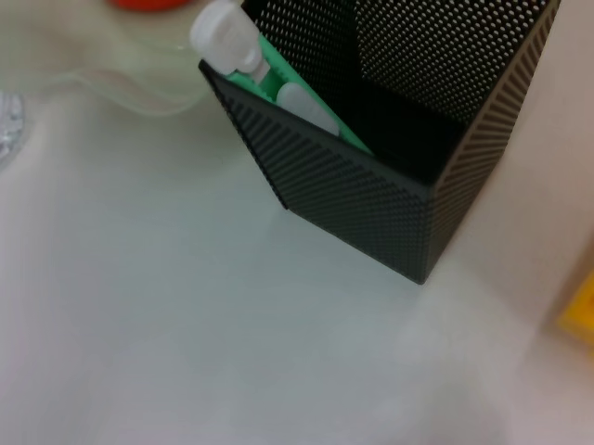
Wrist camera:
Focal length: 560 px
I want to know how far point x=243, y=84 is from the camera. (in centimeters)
About 15.2 centimeters.
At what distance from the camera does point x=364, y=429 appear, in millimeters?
Maybe 217 millimeters.
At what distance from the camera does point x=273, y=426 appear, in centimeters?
I'd say 22.3 centimeters.
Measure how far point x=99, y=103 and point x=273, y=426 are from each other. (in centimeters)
That's roughly 18.7 centimeters.
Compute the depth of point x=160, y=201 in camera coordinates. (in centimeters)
The camera is 26.9 centimeters from point x=160, y=201.
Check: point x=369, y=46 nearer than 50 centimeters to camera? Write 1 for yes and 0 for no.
1
